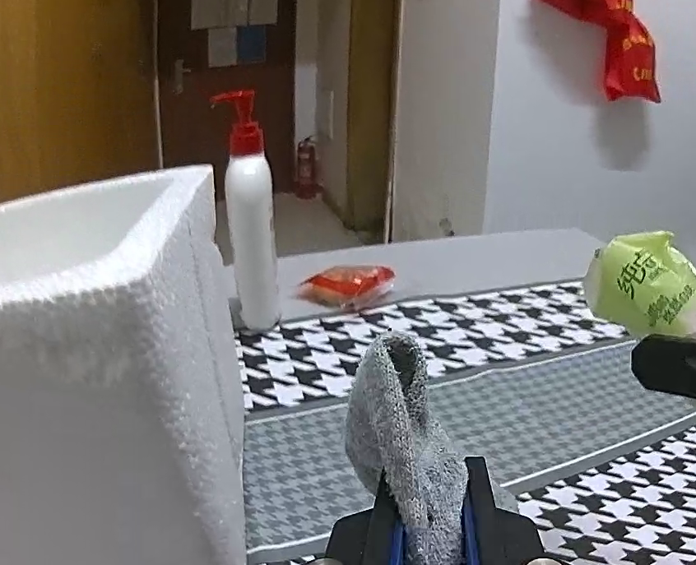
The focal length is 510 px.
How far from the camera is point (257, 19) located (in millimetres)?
3399

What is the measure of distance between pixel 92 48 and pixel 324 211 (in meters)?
2.031

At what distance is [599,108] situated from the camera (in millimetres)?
1417

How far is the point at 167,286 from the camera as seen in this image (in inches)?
5.93

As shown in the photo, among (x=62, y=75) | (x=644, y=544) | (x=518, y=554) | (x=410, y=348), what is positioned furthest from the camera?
(x=62, y=75)

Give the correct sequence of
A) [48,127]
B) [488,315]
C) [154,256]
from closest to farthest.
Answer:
[154,256] < [488,315] < [48,127]

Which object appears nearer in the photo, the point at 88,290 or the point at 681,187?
the point at 88,290

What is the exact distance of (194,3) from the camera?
323.8 centimetres

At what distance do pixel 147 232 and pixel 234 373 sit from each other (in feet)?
0.493

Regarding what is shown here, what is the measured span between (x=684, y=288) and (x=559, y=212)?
1.525m

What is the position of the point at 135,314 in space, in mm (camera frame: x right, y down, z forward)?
(-59, 7, 132)

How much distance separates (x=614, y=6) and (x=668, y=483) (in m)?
1.425

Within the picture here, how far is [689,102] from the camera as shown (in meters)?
1.483

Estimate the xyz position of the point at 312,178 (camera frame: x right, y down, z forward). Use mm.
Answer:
(-283, -792, 3798)

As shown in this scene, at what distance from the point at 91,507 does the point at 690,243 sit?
2200 mm

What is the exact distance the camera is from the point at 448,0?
4.987 ft

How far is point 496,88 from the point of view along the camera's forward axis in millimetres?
1331

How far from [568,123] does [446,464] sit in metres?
1.563

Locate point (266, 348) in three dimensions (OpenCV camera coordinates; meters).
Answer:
(-0.067, 0.052, 0.409)

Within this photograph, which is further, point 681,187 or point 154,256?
point 681,187

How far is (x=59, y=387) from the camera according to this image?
135mm

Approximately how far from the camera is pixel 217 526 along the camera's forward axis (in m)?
0.174

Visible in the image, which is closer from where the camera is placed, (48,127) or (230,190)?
(230,190)
